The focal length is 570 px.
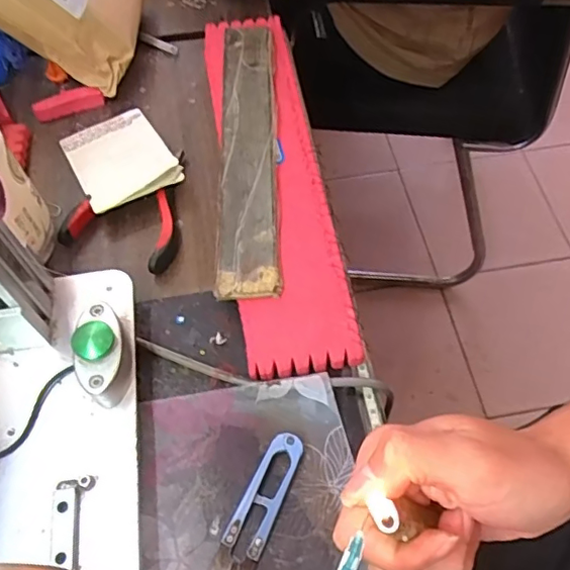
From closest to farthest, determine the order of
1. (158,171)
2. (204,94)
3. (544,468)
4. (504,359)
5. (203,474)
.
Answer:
(544,468) < (203,474) < (158,171) < (204,94) < (504,359)

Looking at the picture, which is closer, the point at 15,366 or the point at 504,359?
the point at 15,366

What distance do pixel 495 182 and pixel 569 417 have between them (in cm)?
105.1

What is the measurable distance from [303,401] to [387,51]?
53.0cm

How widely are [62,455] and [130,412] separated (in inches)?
1.71

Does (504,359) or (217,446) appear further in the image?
(504,359)

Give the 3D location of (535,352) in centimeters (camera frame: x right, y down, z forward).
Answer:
(48.6, 13.1, 110.1)

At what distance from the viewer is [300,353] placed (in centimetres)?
36.0

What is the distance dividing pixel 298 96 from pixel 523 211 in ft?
2.89

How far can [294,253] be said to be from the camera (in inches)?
15.65

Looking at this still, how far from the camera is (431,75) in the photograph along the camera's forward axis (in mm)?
754

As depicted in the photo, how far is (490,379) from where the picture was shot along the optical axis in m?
1.07

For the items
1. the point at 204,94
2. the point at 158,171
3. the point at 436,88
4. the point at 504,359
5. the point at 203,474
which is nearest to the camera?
the point at 203,474

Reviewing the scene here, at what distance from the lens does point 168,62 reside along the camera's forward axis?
1.685 feet

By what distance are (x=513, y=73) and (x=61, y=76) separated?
2.130ft

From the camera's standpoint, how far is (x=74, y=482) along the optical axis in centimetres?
30.9

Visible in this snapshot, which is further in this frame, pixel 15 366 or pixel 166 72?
pixel 166 72

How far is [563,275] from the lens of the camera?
116.9 centimetres

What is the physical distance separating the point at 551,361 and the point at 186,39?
35.47 inches

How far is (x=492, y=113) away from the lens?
0.80 meters

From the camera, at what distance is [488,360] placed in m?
1.09

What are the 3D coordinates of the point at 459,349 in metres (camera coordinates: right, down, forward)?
(0.338, 0.125, 1.101)

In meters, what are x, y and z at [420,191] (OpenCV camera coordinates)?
(0.288, -0.197, 1.213)
